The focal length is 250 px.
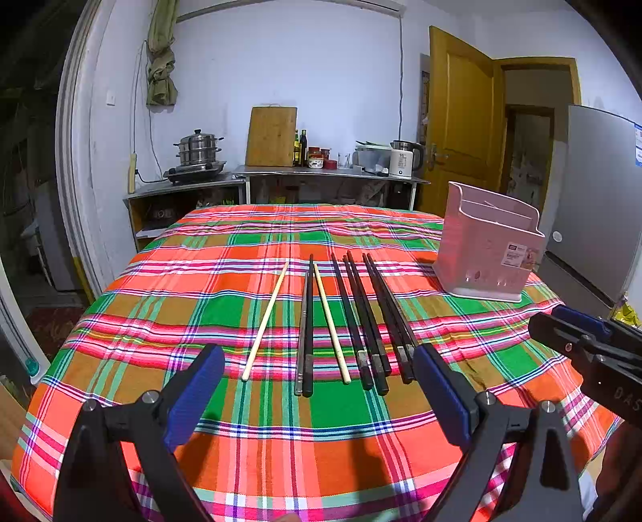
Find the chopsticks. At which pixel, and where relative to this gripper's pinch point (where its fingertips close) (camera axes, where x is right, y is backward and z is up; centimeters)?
(350, 321), offset (3.4, -11.5, -1.1)

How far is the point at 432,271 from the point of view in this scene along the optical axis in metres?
0.36

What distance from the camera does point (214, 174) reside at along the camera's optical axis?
1160mm

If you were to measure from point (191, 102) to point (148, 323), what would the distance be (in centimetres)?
173.8

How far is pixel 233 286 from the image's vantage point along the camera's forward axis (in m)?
0.28

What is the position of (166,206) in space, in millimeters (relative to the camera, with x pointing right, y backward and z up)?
(-907, -1252, 422)

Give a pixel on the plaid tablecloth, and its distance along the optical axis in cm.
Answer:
[257, 445], 13.0 cm

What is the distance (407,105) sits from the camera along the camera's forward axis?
4.871 ft

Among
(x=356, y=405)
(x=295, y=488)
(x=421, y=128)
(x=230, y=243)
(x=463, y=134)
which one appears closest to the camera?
(x=295, y=488)

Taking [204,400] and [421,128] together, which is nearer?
[204,400]

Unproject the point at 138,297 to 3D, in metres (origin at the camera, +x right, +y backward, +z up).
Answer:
(-0.223, -0.250, -0.026)

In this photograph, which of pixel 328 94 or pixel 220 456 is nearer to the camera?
pixel 220 456

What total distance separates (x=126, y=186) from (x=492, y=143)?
254.5 cm

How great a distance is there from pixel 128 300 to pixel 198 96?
1.69 m

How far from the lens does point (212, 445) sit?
12.5 centimetres

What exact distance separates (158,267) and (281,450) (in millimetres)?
307

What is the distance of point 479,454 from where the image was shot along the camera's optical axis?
41 millimetres

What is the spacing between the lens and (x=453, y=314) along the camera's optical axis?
0.26 m

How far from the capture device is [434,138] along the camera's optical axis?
52.00 inches
